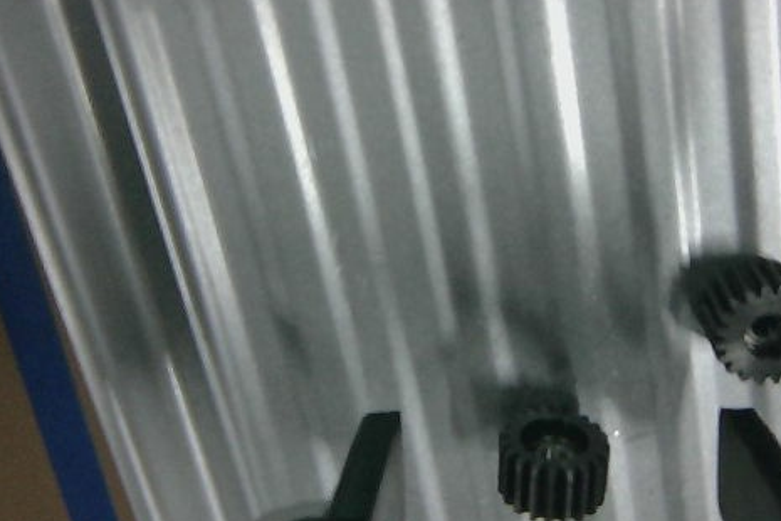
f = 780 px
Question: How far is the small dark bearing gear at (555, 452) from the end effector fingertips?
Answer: 1.1 centimeters

